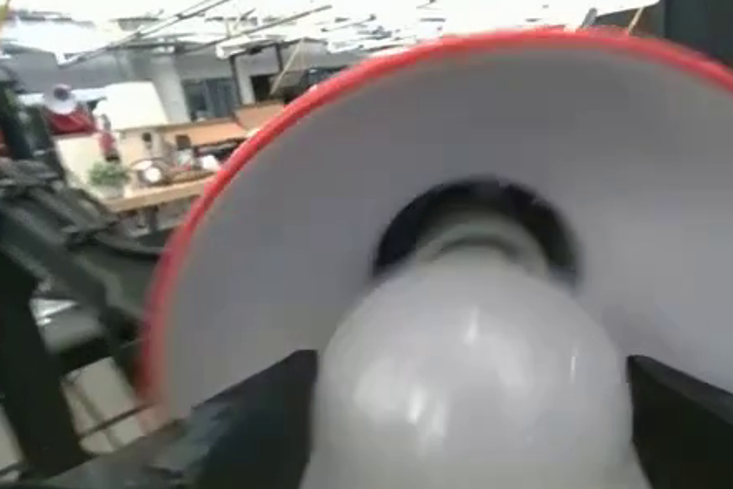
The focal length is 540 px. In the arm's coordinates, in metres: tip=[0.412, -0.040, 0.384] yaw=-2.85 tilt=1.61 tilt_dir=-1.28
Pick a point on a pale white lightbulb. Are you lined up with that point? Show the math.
Pale white lightbulb: at (465, 398)
Spot straight below the gripper: (474, 377)
Error right in the picture ≈ -0.003 m
Error up in the picture ≈ -0.019 m
Picture right, in the arm's axes = (cos(yaw), sin(yaw)) = (cos(-2.85), sin(-2.85)) = (-0.958, -0.287)
Picture up, in the arm's axes = (-sin(yaw), cos(yaw)) = (0.287, -0.958)
Move = error right × picture right + error up × picture up = -0.003 × (-0.958, -0.287) + (-0.019) × (0.287, -0.958) = (-0.003, 0.019) m
Goal = tip + move = (0.412, -0.040) + (-0.003, 0.019) = (0.409, -0.021) m
Length of the move = √((-0.003)² + 0.019²) = 0.019 m
Lined up (within 0.02 m)? 0.019 < 0.02, so yes
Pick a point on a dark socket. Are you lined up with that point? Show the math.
Dark socket: at (476, 234)
Spot straight below the gripper: (474, 377)
Error right in the picture ≈ 0.006 m
Error up in the picture ≈ 0.024 m
Picture right, in the arm's axes = (cos(yaw), sin(yaw)) = (cos(-2.85), sin(-2.85)) = (-0.958, -0.287)
Picture up, in the arm's axes = (-sin(yaw), cos(yaw)) = (0.287, -0.958)
Move = error right × picture right + error up × picture up = 0.006 × (-0.958, -0.287) + 0.024 × (0.287, -0.958) = (0.001, -0.025) m
Goal = tip + move = (0.412, -0.040) + (0.001, -0.025) = (0.413, -0.065) m
Length of the move = √(0.001² + (-0.025)²) = 0.025 m
Lined up (within 0.02 m)? 0.025 ≥ 0.02, so no
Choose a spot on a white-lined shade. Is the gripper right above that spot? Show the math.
White-lined shade: at (697, 217)
Spot straight below the gripper: (474, 377)
Error right in the picture ≈ 0.053 m
Error up in the picture ≈ 0.016 m
Picture right, in the arm's axes = (cos(yaw), sin(yaw)) = (cos(-2.85), sin(-2.85)) = (-0.958, -0.287)
Picture up, in the arm's axes = (-sin(yaw), cos(yaw)) = (0.287, -0.958)
Move = error right × picture right + error up × picture up = 0.053 × (-0.958, -0.287) + 0.016 × (0.287, -0.958) = (-0.046, -0.031) m
Goal = tip + move = (0.412, -0.040) + (-0.046, -0.031) = (0.366, -0.071) m
Length of the move = √((-0.046)² + (-0.031)²) = 0.055 m
Lined up (within 0.02 m)? 0.055 ≥ 0.02, so no
